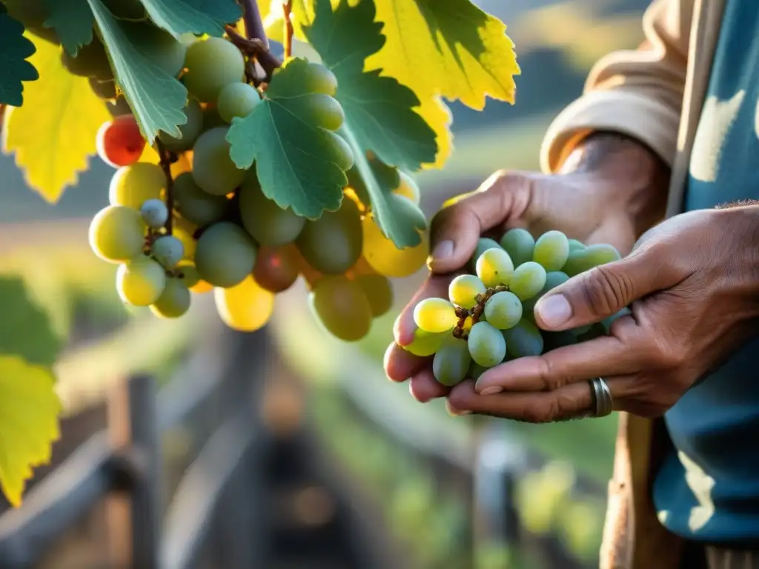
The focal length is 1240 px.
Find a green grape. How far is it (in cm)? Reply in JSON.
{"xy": [333, 240], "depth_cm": 51.7}
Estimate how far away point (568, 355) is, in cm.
52.1
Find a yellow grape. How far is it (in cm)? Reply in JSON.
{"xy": [390, 253], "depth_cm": 54.6}
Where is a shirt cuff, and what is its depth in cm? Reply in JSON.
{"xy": [611, 118], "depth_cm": 70.0}
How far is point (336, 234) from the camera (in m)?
0.52
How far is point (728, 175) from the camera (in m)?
0.63
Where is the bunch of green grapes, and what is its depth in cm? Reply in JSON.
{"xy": [231, 211], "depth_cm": 51.1}
